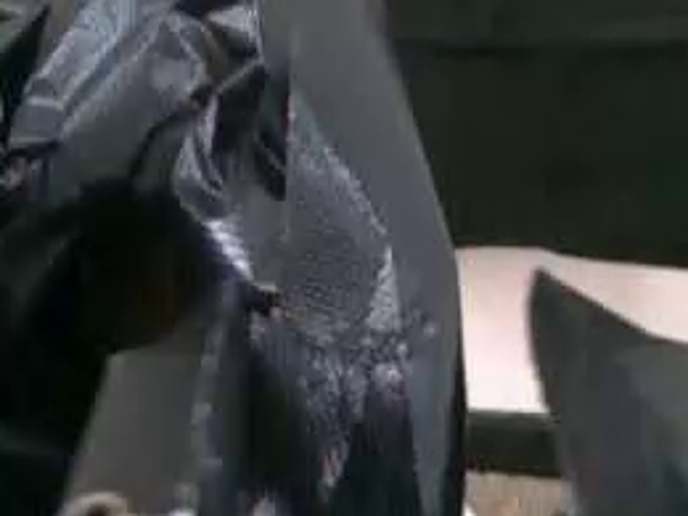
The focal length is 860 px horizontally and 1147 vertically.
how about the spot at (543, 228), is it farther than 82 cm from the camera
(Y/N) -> N
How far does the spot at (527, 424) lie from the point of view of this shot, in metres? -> Around 0.642 m.
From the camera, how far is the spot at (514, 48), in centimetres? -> Somewhere near 41.5 cm.
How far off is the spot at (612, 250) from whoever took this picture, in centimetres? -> The depth is 46.5 cm.
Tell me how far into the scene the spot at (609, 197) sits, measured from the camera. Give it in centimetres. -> The spot at (609, 197) sits about 44.6 cm away.
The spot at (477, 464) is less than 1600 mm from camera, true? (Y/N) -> Y
